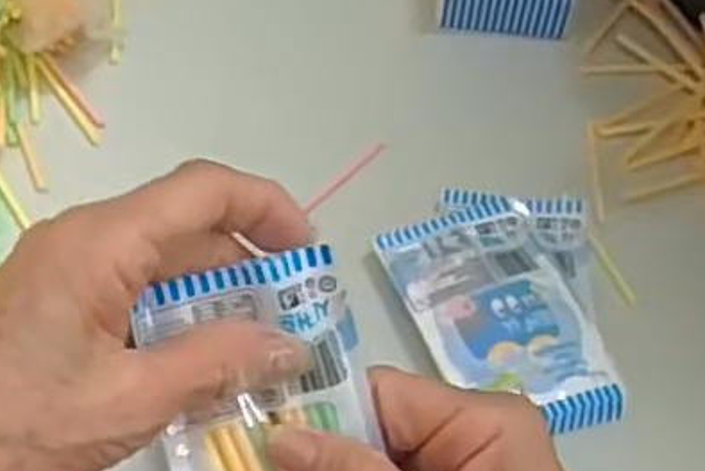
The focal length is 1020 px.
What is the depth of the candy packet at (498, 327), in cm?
43.2
